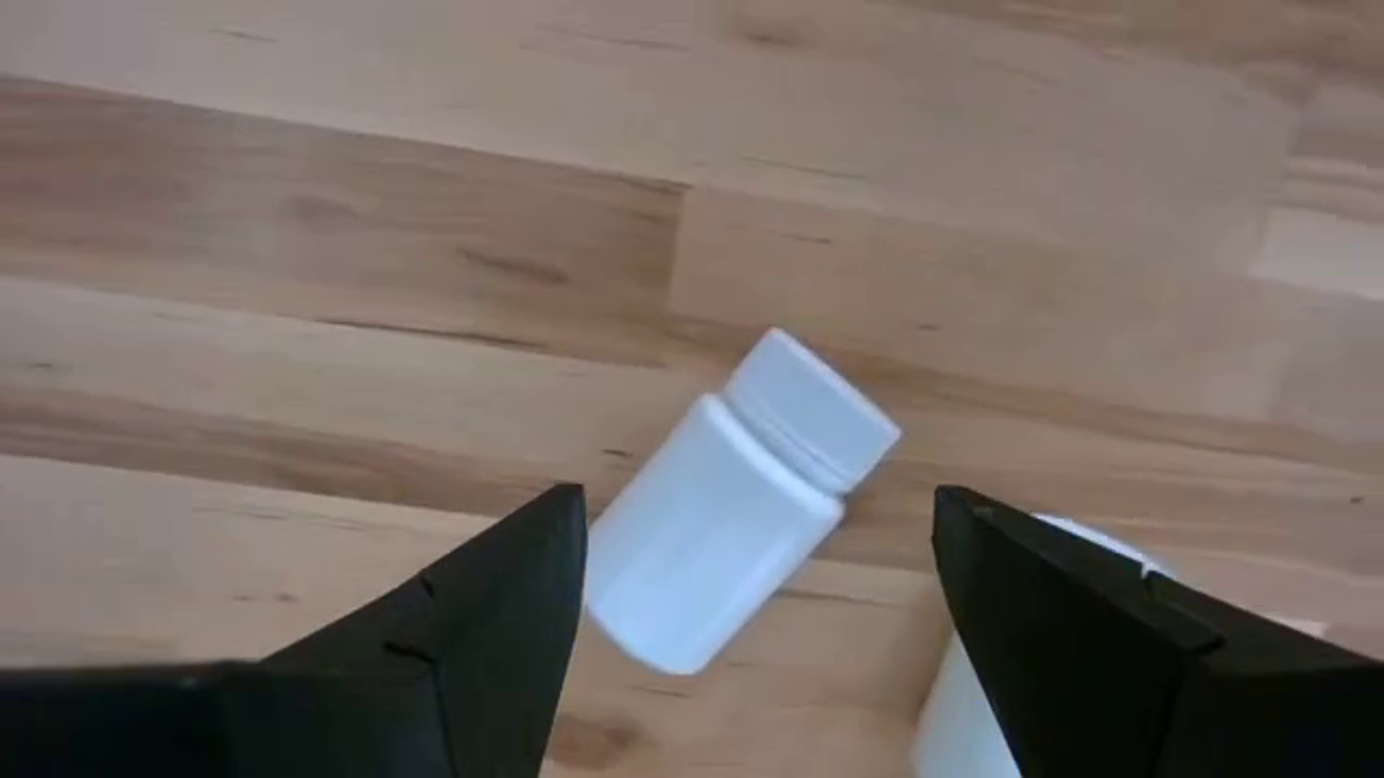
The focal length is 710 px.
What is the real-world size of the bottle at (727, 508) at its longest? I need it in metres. 0.072 m.
